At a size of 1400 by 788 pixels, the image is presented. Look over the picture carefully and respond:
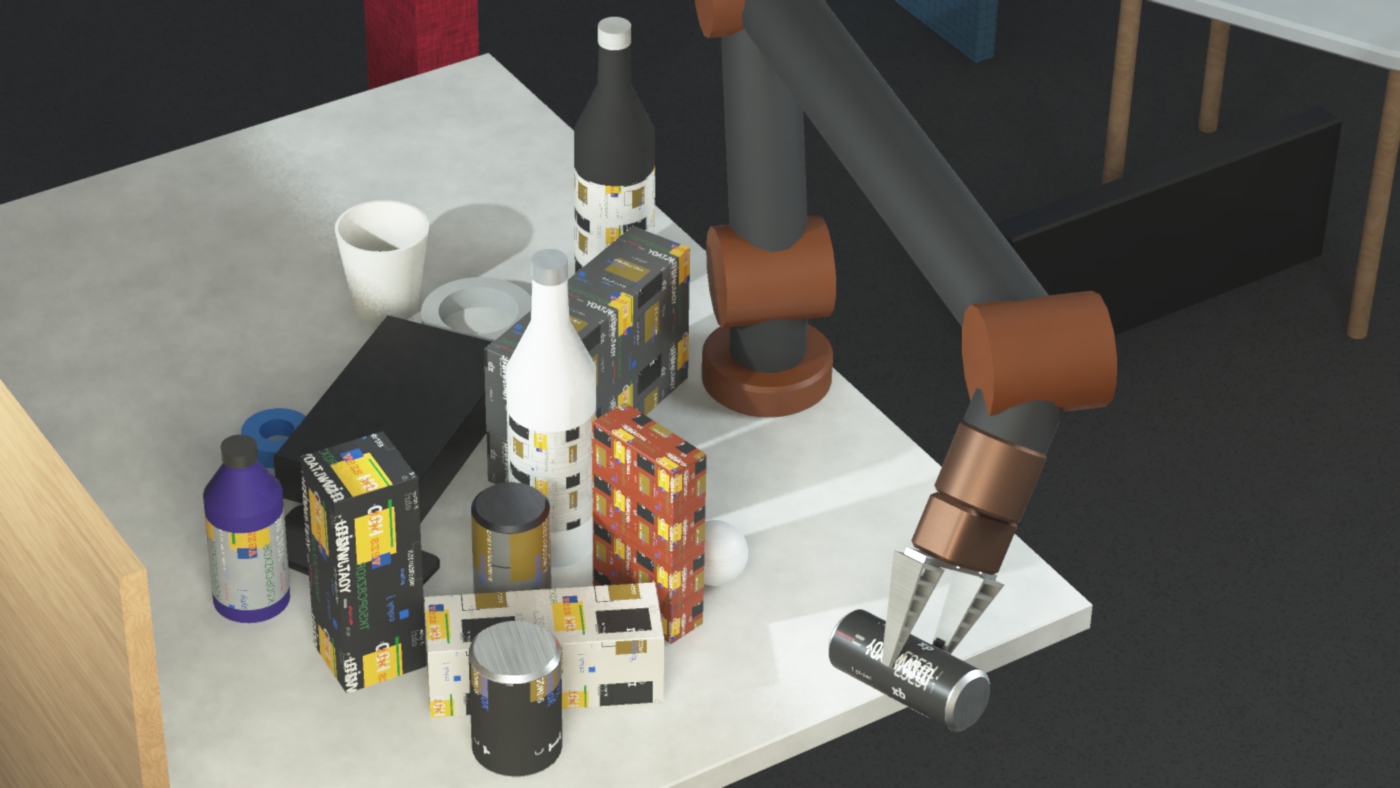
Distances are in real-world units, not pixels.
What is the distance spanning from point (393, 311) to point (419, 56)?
1049 millimetres

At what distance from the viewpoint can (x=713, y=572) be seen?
9.486 feet

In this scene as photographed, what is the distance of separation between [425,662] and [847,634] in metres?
0.37

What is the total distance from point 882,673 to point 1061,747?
134.3cm

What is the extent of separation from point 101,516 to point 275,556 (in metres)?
0.53

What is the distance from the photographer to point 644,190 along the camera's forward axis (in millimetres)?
3163

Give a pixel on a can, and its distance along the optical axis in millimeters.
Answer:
[515, 698], 2673 millimeters

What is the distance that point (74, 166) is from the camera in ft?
16.22

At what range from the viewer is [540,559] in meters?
2.83

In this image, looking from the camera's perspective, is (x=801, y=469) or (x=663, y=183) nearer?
(x=801, y=469)

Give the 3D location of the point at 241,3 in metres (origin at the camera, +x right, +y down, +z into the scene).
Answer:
(-0.722, -0.615, 5.319)

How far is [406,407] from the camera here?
9.975 feet

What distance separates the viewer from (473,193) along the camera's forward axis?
339.9 cm

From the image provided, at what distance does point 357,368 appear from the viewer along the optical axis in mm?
3086

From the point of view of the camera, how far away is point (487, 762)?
107.32 inches

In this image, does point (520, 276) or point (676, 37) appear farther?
point (676, 37)

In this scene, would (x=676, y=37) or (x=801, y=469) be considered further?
(x=676, y=37)

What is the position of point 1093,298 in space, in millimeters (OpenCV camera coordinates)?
(312, -76, 2677)
